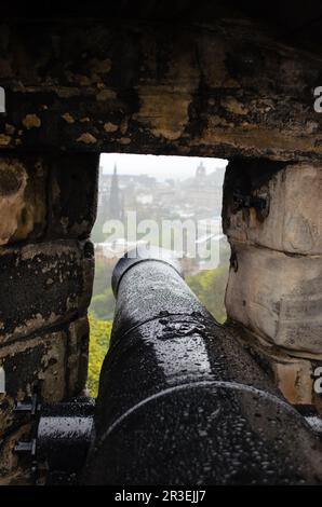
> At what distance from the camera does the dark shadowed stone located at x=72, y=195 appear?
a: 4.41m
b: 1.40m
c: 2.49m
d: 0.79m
c
